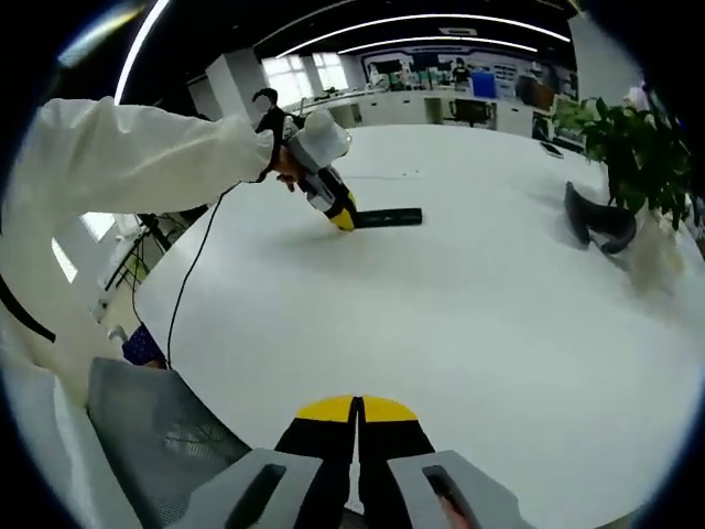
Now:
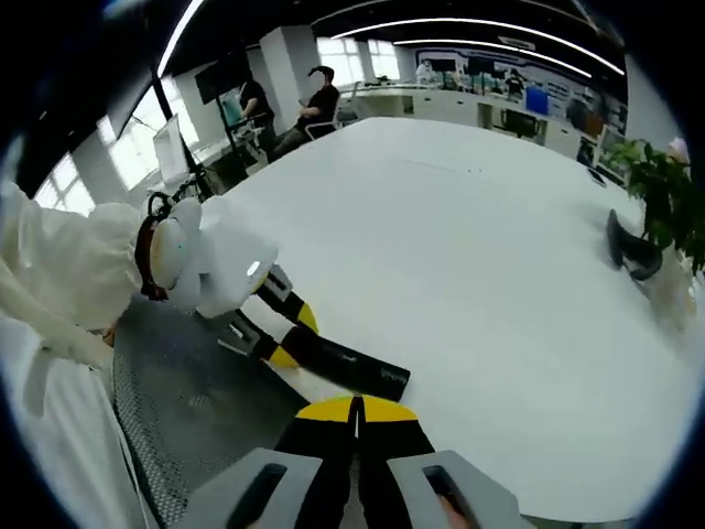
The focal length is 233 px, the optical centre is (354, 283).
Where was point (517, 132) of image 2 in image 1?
[469, 121]
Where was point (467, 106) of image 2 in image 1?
[414, 103]
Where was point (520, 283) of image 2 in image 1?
[462, 294]
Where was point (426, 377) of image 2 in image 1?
hidden
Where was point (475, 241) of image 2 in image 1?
[408, 255]
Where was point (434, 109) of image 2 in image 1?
[381, 113]
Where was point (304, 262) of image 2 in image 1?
[240, 308]
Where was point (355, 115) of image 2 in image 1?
hidden
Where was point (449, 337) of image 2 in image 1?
[379, 371]
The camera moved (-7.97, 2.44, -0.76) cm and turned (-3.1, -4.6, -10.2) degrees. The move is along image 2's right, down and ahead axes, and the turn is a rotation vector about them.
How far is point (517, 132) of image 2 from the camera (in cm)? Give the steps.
In image 1: (469, 121)
Lens distortion: too large to triangulate
Estimated depth: about 207.1 cm
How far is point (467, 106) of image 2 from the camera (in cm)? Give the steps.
In image 1: (414, 103)
Lens distortion: too large to triangulate
Estimated depth: about 166.9 cm
